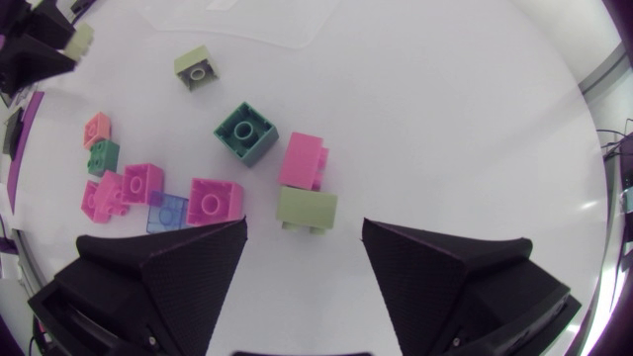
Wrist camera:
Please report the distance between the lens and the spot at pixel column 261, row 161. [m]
0.16 m

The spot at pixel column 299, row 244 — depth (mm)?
143 mm

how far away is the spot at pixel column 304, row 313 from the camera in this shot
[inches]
5 in

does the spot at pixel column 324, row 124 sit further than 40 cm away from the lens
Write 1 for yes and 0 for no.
0

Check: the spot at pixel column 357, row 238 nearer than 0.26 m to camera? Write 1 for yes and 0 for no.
1

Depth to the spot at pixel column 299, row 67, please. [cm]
18 cm

